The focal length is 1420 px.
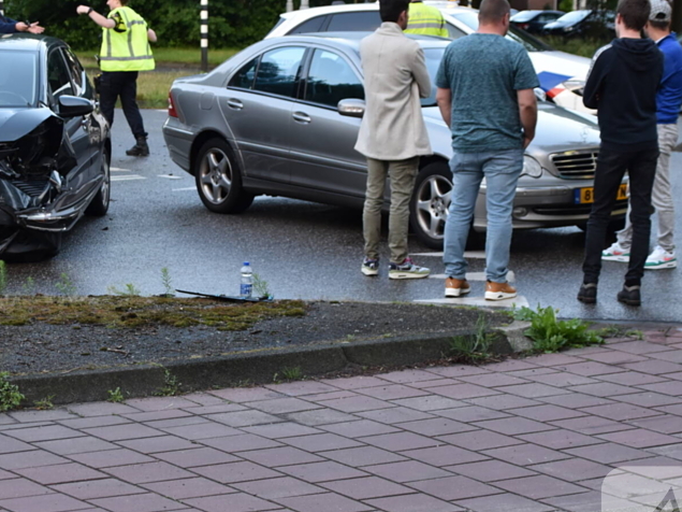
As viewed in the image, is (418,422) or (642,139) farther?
(642,139)

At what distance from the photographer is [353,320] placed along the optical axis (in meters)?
7.61

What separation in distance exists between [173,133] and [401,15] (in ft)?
13.3

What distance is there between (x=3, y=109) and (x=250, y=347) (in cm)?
435

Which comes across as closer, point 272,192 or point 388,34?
point 388,34

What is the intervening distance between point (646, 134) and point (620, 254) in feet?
6.46

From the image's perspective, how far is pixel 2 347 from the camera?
6722mm

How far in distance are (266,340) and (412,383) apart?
32.3 inches

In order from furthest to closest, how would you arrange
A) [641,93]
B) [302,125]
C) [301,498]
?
[302,125] → [641,93] → [301,498]

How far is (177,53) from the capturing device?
42891mm

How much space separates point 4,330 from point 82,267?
3.10m

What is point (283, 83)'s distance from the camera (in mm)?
12113

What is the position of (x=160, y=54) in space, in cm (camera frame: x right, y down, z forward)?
(-530, -591, 4172)

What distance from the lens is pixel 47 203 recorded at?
1008 cm

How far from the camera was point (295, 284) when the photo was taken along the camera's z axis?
31.6ft

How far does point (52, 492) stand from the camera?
493cm

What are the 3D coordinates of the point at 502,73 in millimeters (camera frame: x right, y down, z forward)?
(970, -1097, 8627)

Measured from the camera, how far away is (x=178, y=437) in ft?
18.6

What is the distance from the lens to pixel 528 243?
452 inches

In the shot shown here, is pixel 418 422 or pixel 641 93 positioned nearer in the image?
pixel 418 422

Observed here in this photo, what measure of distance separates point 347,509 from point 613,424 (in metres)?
1.64

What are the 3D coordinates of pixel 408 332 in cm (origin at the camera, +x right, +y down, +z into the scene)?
(35, 39, 732)

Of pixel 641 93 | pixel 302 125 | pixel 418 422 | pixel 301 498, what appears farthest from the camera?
pixel 302 125
